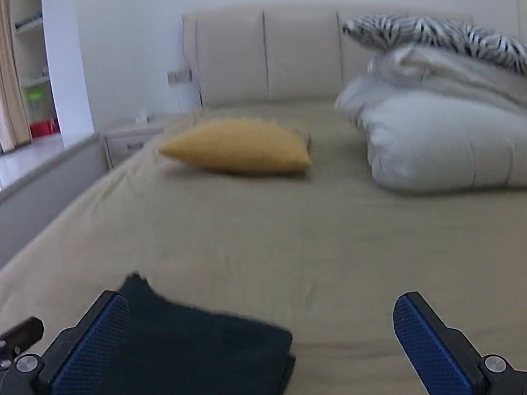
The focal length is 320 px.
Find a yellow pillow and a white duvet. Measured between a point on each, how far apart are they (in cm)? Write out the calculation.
Yellow pillow: pixel (236, 146), depth ≈ 88.5 cm
White duvet: pixel (445, 120), depth ≈ 65.3 cm
Offset across the image ≈ 50.4 cm
Depth offset = 88.5 − 65.3 = 23.2 cm
Distance = √(offset across the image² + depth offset²) = √(50.4² + 23.2²) = 55.5 cm
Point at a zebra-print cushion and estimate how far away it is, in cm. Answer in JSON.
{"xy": [375, 33], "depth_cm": 80.0}
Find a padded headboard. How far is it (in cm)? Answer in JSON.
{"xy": [273, 52], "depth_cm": 176.1}
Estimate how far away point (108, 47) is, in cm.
192.5
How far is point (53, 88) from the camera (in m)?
1.92
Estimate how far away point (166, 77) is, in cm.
208.6
